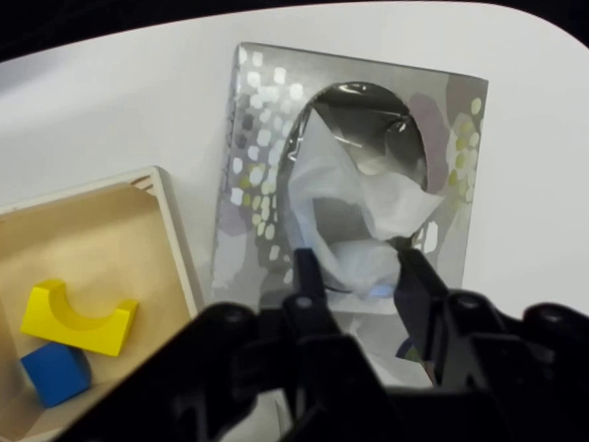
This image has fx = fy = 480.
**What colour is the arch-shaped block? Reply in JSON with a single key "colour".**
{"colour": "yellow"}

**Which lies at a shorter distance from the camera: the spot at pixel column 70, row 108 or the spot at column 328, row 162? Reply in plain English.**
The spot at column 328, row 162, by the look of it.

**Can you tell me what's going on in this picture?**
A dark gripper reaches over a white surface towards a grey patterned tissue box with a white tissue sticking out of its oval opening. To the left is a light wooden box holding a yellow arch-shaped block and a blue block.

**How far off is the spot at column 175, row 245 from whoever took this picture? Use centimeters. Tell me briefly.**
Looks like 27.1 cm.

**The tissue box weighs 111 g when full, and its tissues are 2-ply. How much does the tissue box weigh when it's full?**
111 g

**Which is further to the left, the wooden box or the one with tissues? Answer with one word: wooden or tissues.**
wooden

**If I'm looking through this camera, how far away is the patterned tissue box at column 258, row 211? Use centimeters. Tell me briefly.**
It's 20.3 cm away.

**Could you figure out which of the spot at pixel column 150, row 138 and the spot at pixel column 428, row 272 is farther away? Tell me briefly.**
Probably the spot at pixel column 150, row 138.

